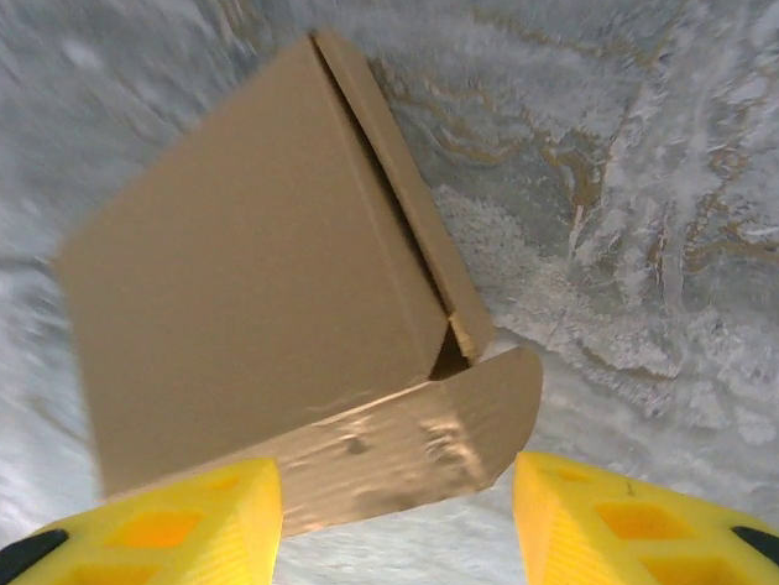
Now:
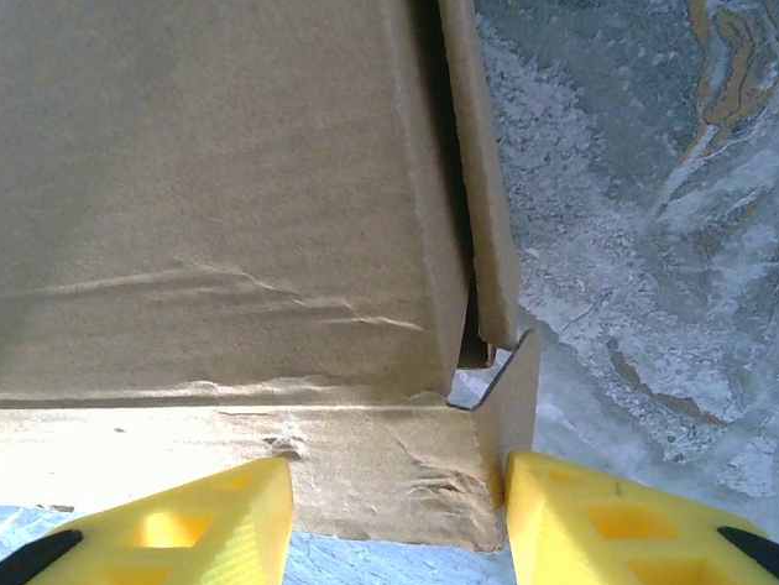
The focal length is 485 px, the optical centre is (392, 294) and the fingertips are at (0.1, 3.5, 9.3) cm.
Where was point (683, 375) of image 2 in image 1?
[630, 351]
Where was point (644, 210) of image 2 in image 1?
[564, 258]
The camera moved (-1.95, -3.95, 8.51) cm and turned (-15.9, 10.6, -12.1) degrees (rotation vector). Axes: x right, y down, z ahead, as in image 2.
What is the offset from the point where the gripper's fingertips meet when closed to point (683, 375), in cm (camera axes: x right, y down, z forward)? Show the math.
Match in image 1: (630, 351)
Lens distortion: small
With the camera's turn undone = (630, 351) rotated by (15.9, -10.6, 12.1) degrees = (524, 253)
Parallax in x = 524 - 683 = -159 px
Pixels from centre = 524 - 392 = 132 px
Depth = (focal length · move right - pixels from centre · move ahead) / parallax = (485 · (-1.95) - 132 · 8.51) / (-159) = (-945.75 - 1123.32) / (-159) = -2069.07 / (-159) = 13.0 cm
Right of the camera = (x - centre x) · depth / focal length = (683 - 392) · 13.0 / 485 = 7.8 cm
Down from the camera = (y - centre y) · depth / focal length = (375 - 294) · 13.0 / 485 = 2.2 cm
From the fingertips = (right, down, depth) - fingertips = (7.8, 2.2, 13.0) - (0.1, 3.5, 9.3) = (7.7, -1.3, 3.7) cm
Between the fingers? no
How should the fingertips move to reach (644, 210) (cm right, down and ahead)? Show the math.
Match in image 1: (564, 258)
Lens distortion: small
With the camera's turn undone = (564, 258) rotated by (15.9, -10.6, 12.1) degrees = (492, 151)
Parallax in x = 492 - 644 = -152 px
Pixels from centre = 492 - 392 = 100 px
Depth = (focal length · move right - pixels from centre · move ahead) / parallax = (485 · (-1.95) - 100 · 8.51) / (-152) = (-945.75 - 851) / (-152) = -1796.75 / (-152) = 11.8 cm
Right of the camera = (x - centre x) · depth / focal length = (644 - 392) · 11.8 / 485 = 6.1 cm
Down from the camera = (y - centre y) · depth / focal length = (210 - 294) · 11.8 / 485 = -2.0 cm
From the fingertips = (right, down, depth) - fingertips = (6.1, -2.0, 11.8) - (0.1, 3.5, 9.3) = (6.0, -5.5, 2.5) cm
Between the fingers? no
